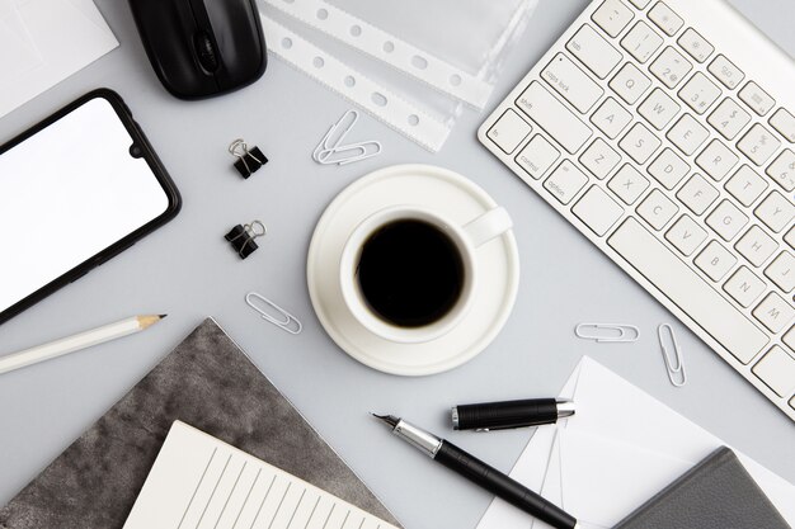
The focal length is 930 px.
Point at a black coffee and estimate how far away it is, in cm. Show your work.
Pixel: (410, 273)
Edges: (381, 227), (438, 319)
Apparent size = sqrt((438 - 381)^2 + (319 - 227)^2) = 108 px
Actual size ≈ 5.1 cm
Depth = focal length * actual size / apparent size = 930 * 5.1 / 108 = 43.9 cm
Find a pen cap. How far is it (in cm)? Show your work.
Pixel: (504, 414)
Edges: (452, 419), (556, 410)
Apparent size = sqrt((556 - 452)^2 + (419 - 410)^2) = 104 px
Actual size ≈ 5.2 cm
Depth = focal length * actual size / apparent size = 930 * 5.2 / 104 = 46.5 cm
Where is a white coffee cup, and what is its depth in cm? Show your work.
Pixel: (454, 234)
Edges: (347, 307), (508, 216)
Apparent size = sqrt((508 - 347)^2 + (307 - 216)^2) = 185 px
Actual size ≈ 8.4 cm
Depth = focal length * actual size / apparent size = 930 * 8.4 / 185 = 42.2 cm
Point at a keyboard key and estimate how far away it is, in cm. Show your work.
Pixel: (687, 291)
Edges: (617, 228), (758, 352)
Apparent size = sqrt((758 - 617)^2 + (352 - 228)^2) = 188 px
Actual size ≈ 9.4 cm
Depth = focal length * actual size / apparent size = 930 * 9.4 / 188 = 46.5 cm
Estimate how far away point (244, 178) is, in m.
0.480
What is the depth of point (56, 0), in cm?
47.6
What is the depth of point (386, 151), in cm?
48.3
